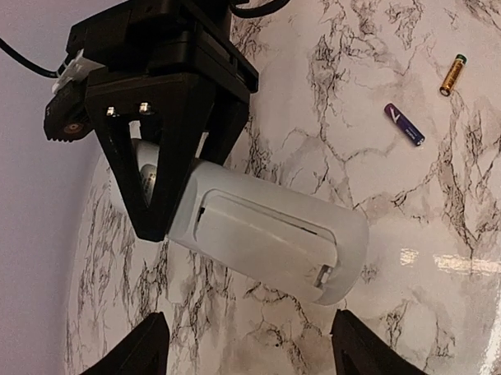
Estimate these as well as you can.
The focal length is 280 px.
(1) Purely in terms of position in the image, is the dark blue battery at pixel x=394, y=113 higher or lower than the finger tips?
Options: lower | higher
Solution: higher
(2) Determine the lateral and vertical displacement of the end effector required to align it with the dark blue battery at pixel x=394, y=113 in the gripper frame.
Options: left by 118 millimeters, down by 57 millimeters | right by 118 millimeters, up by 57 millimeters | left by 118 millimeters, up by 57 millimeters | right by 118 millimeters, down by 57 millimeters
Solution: right by 118 millimeters, up by 57 millimeters
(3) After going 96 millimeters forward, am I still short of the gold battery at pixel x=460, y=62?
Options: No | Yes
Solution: Yes
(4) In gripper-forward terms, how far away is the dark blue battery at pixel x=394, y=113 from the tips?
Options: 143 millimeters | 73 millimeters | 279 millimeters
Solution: 143 millimeters
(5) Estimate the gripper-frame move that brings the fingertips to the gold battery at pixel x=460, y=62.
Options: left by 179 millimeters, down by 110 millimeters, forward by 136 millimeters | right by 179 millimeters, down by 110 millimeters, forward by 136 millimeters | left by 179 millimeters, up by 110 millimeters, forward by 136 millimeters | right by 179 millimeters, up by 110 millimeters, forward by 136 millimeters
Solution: right by 179 millimeters, up by 110 millimeters, forward by 136 millimeters
